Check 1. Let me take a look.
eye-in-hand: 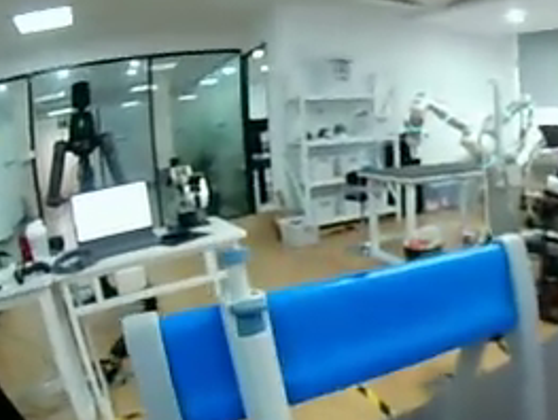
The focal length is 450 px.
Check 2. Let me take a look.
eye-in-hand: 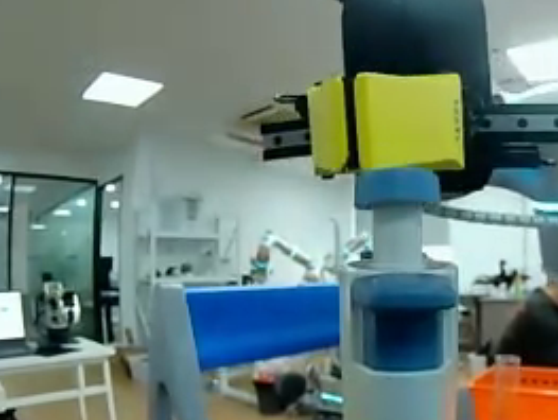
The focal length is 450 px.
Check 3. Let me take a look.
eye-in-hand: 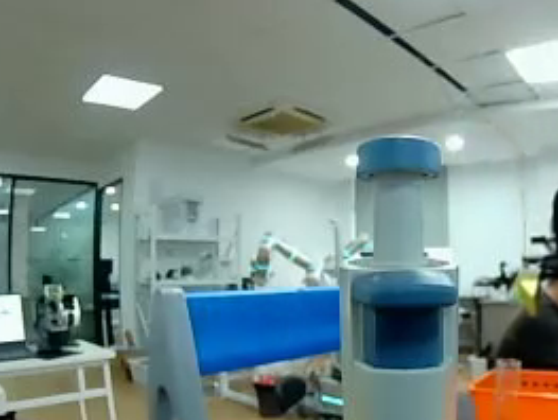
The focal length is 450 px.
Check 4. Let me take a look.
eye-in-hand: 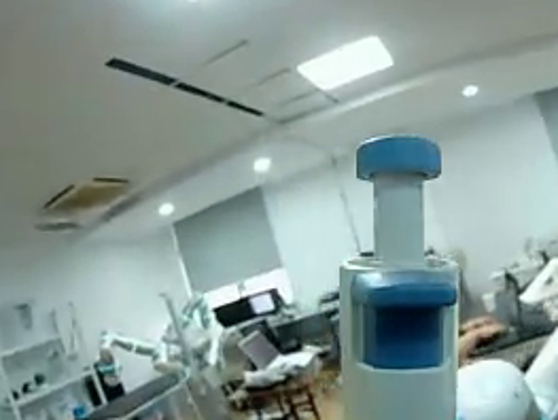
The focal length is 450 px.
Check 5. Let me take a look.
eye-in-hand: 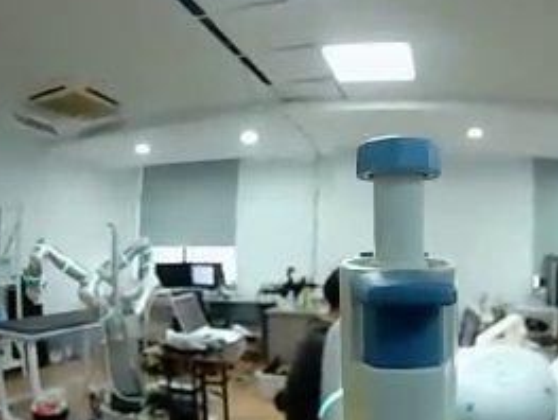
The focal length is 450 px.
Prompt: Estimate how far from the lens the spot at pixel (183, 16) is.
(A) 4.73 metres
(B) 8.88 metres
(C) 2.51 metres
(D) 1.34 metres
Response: (C)

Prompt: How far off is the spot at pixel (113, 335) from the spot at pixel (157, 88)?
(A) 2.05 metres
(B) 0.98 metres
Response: (A)

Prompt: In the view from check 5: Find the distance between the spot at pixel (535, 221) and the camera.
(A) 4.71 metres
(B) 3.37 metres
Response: (A)

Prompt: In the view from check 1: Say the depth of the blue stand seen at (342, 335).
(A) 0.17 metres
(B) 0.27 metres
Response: (B)

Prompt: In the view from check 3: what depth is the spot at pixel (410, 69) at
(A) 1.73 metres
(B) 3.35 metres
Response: (B)

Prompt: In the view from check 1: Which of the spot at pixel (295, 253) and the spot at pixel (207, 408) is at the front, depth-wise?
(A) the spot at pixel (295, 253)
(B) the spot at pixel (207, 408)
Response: (B)

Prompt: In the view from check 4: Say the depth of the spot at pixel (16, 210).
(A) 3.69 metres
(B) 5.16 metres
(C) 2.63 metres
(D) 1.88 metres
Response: (A)

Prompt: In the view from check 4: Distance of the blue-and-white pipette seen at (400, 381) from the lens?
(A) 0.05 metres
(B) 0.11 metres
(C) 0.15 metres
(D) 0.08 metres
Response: (D)

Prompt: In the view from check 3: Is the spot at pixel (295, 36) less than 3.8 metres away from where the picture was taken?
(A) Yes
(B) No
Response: (A)

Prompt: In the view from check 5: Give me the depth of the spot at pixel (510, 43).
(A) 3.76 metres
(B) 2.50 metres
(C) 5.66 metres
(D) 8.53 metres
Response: (B)

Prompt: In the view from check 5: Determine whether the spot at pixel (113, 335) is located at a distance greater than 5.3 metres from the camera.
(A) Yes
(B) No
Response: (B)

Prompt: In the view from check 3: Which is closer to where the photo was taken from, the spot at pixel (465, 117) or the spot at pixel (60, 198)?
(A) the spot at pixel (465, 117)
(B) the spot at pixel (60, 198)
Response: (A)

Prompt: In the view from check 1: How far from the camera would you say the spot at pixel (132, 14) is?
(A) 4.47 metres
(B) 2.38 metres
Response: (A)

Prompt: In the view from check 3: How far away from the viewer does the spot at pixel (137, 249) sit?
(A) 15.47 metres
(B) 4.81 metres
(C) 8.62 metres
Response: (B)

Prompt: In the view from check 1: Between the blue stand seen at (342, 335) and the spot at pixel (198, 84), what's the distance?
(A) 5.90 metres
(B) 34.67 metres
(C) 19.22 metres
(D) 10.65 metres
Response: (A)

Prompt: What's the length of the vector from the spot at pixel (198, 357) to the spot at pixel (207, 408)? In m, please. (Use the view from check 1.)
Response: 0.03 metres

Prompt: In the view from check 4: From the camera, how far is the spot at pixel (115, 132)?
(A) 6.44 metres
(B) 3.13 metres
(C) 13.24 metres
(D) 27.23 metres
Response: (B)

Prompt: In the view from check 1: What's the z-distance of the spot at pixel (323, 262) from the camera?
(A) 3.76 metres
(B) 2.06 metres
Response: (A)

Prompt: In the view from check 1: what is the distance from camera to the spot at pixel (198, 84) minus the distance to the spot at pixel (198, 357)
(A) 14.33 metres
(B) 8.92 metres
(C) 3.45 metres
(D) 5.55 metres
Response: (D)

